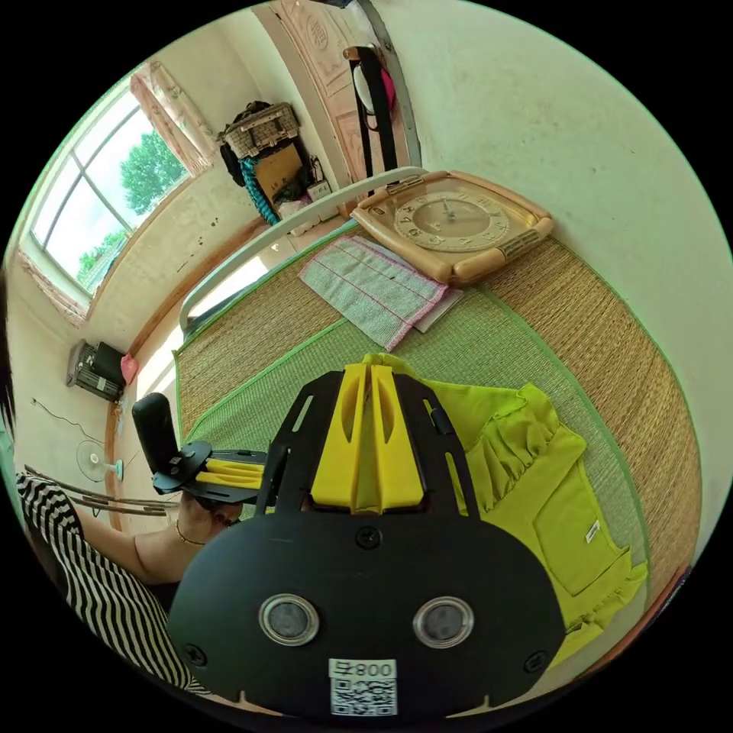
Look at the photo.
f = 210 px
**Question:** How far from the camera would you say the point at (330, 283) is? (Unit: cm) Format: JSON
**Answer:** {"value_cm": 52.9}

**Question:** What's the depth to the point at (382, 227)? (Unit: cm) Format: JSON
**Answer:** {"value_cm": 47.6}

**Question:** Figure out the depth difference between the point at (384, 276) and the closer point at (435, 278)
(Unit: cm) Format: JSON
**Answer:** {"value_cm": 9.6}

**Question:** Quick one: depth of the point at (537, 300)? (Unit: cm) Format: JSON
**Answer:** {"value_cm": 37.6}

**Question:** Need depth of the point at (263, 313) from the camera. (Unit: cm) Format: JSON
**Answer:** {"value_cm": 58.0}

